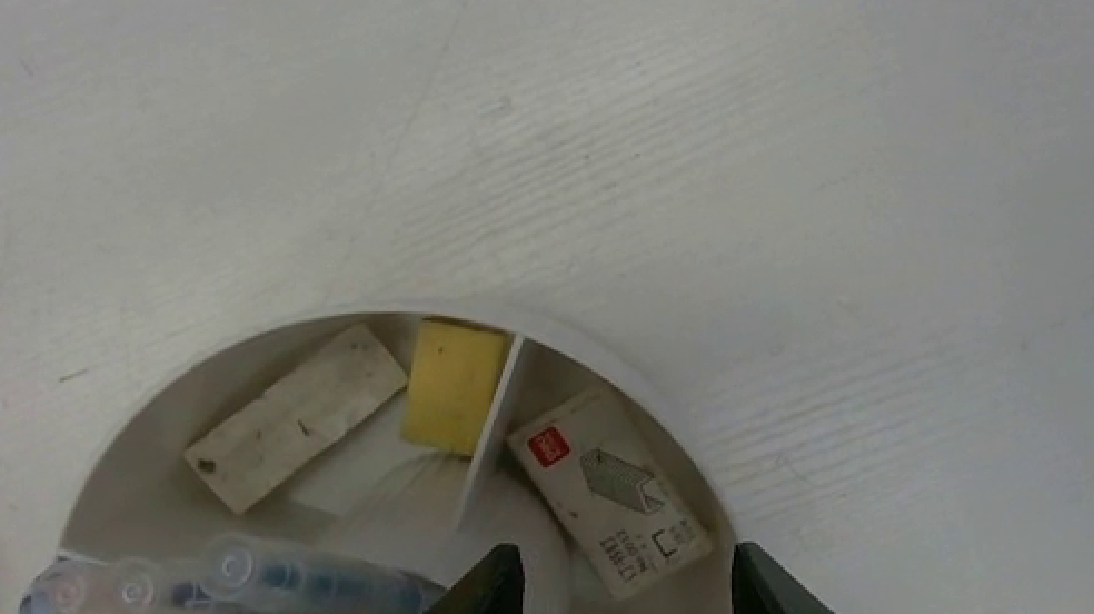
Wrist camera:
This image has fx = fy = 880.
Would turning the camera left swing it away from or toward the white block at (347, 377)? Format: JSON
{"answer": "toward"}
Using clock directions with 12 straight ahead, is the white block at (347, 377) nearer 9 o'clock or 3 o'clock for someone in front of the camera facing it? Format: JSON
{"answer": "3 o'clock"}
